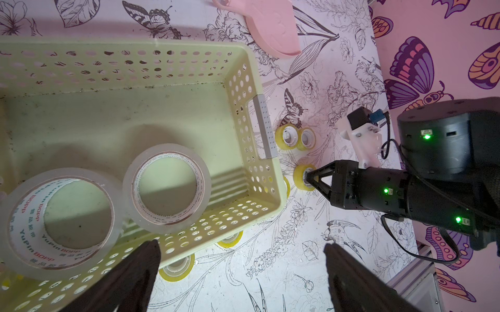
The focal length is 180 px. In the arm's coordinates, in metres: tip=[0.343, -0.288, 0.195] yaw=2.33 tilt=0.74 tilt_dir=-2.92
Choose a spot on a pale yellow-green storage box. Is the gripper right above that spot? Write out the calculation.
Pale yellow-green storage box: at (103, 100)
Where the gripper would land: (196, 212)
Gap right in the picture ≈ -0.115 m
Gap up in the picture ≈ 0.136 m
Picture right, in the arm's axes = (cos(yaw), sin(yaw)) = (cos(2.33), sin(2.33)) = (-0.688, 0.725)
Picture up, in the arm's axes = (-sin(yaw), cos(yaw)) = (-0.725, -0.688)
Move = gap right · picture right + gap up · picture up = -0.115 · (-0.688, 0.725) + 0.136 · (-0.725, -0.688) = (-0.019, -0.177) m
Goal = tip + move = (0.343, -0.288) + (-0.019, -0.177) = (0.324, -0.465) m
Distance to move = √((-0.019)² + (-0.177)²) = 0.178 m
Lined up (within 0.02 m)? 0.178 ≥ 0.02, so no
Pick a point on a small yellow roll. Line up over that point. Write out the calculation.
Small yellow roll: at (285, 134)
Where the gripper would land: (196, 212)
Gap right in the picture ≈ 0.177 m
Gap up in the picture ≈ 0.121 m
Picture right, in the arm's axes = (cos(yaw), sin(yaw)) = (cos(2.33), sin(2.33)) = (-0.688, 0.725)
Picture up, in the arm's axes = (-sin(yaw), cos(yaw)) = (-0.725, -0.688)
Move = gap right · picture right + gap up · picture up = 0.177 · (-0.688, 0.725) + 0.121 · (-0.725, -0.688) = (-0.210, 0.045) m
Goal = tip + move = (0.343, -0.288) + (-0.210, 0.045) = (0.133, -0.243) m
Distance to move = √((-0.210)² + 0.045²) = 0.215 m
Lined up before the move (within 0.02 m)? 0.215 ≥ 0.02, so no
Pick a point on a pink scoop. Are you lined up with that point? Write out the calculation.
Pink scoop: at (269, 17)
Where the gripper would land: (196, 212)
Gap right in the picture ≈ 0.141 m
Gap up in the picture ≈ 0.340 m
Picture right, in the arm's axes = (cos(yaw), sin(yaw)) = (cos(2.33), sin(2.33)) = (-0.688, 0.725)
Picture up, in the arm's axes = (-sin(yaw), cos(yaw)) = (-0.725, -0.688)
Move = gap right · picture right + gap up · picture up = 0.141 · (-0.688, 0.725) + 0.340 · (-0.725, -0.688) = (-0.344, -0.132) m
Goal = tip + move = (0.343, -0.288) + (-0.344, -0.132) = (-0.001, -0.420) m
Distance to move = √((-0.344)² + (-0.132)²) = 0.368 m
Lined up (within 0.02 m)? 0.368 ≥ 0.02, so no
